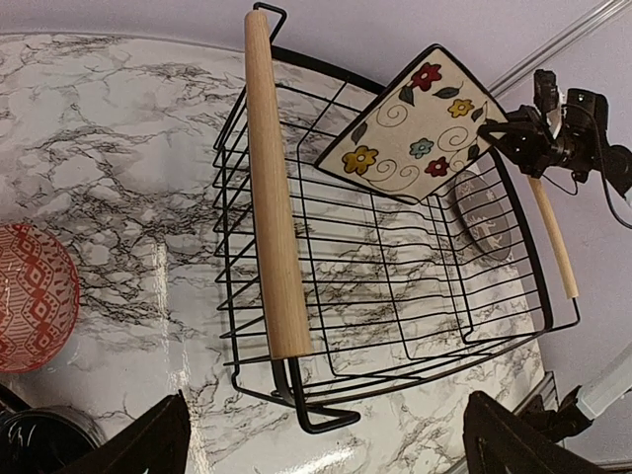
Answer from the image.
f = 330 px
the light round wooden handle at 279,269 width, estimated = 0.7 in
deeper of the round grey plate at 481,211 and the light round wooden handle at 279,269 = The round grey plate
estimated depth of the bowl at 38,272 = 8.7 in
